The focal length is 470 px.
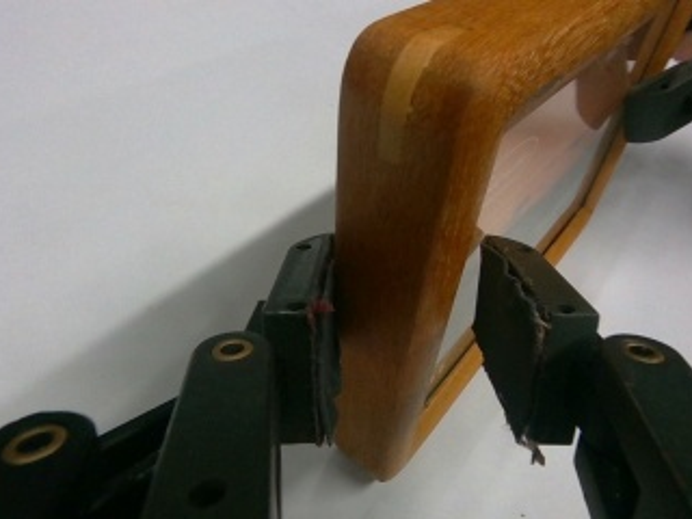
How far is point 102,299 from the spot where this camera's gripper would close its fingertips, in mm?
103

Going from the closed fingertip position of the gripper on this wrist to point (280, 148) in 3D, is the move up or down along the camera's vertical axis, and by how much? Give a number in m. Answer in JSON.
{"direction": "up", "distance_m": 0.053}

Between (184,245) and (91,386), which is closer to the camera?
(91,386)

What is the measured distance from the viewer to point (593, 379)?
0.220 ft

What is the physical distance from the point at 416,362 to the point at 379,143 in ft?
0.142

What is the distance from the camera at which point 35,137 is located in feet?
0.612

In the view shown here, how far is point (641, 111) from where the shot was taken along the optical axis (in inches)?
6.48

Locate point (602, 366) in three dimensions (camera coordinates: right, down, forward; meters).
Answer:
(0.037, 0.015, 0.065)

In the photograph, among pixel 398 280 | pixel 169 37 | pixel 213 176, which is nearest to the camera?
pixel 398 280

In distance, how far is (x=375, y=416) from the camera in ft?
0.345

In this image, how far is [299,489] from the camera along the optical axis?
0.440ft

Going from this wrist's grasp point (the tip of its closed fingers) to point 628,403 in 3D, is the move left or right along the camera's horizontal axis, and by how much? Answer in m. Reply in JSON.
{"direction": "right", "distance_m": 0.021}

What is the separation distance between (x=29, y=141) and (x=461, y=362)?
18.1 cm

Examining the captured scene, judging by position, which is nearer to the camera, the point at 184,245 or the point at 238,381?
the point at 238,381

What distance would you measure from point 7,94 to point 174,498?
21.2 centimetres

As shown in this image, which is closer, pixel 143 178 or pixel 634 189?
pixel 143 178

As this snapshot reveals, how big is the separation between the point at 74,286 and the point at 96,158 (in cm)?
5.9

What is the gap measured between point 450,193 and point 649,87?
0.465ft

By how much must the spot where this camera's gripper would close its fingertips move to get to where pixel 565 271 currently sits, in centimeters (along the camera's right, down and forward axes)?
(8.6, 0.3, 10.0)

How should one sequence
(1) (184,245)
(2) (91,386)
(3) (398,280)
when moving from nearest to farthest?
(3) (398,280), (2) (91,386), (1) (184,245)

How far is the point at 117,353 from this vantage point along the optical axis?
0.145m

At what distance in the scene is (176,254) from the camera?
0.170 m

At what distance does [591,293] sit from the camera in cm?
20.6

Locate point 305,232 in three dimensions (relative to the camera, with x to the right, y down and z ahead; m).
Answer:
(-0.016, -0.011, 0.189)

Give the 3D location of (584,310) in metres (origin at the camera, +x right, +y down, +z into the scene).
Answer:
(0.036, 0.008, 0.070)

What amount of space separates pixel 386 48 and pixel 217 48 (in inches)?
8.33

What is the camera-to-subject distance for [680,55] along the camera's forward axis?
215 millimetres
